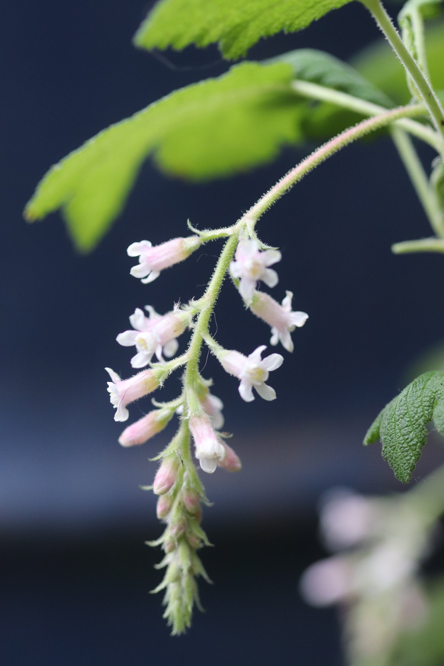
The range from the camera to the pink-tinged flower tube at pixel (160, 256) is 12.8 centimeters.
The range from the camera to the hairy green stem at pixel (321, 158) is 12.8 centimeters.
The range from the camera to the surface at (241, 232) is 12.1 centimeters.
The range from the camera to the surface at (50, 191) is 17.4 centimeters.
